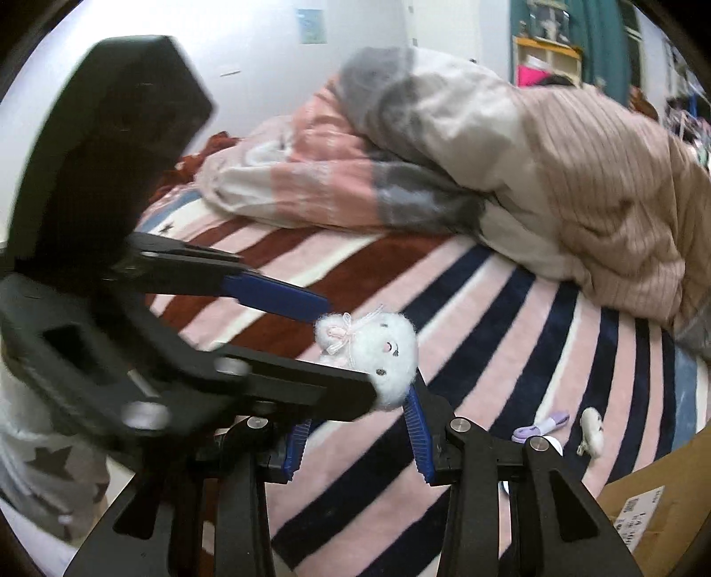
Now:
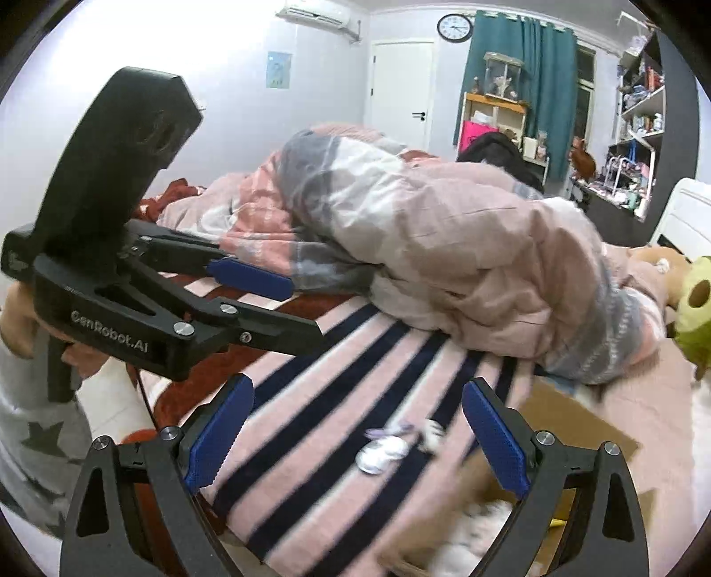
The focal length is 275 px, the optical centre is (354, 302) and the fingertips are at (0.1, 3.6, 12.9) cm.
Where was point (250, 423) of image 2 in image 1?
[328, 432]
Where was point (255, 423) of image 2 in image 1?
[337, 431]
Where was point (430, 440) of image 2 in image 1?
[593, 438]
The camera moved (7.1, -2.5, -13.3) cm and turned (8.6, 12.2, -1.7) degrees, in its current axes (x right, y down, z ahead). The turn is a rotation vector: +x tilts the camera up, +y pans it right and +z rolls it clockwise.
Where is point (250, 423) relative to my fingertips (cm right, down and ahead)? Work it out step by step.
In image 1: (328, 432)
Lens distortion: too large to triangulate
Depth ≈ 30.7 cm
Right of the camera ≈ -13.3 cm
Down from the camera ≈ 15.4 cm
From the fingertips = (right, down, depth) − fingertips = (-13.3, 15.4, 30.7) − (0.1, 3.6, 12.9) = (-13.4, 11.8, 17.8) cm
Between the fingers? no
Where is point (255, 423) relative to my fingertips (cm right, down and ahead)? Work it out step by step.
In image 1: (337, 431)
Lens distortion: too large to triangulate
Depth ≈ 30.9 cm
Right of the camera ≈ -12.6 cm
Down from the camera ≈ 15.3 cm
From the fingertips = (right, down, depth) − fingertips = (-12.6, 15.3, 30.9) − (0.1, 3.6, 12.9) = (-12.7, 11.7, 18.0) cm
Between the fingers? no
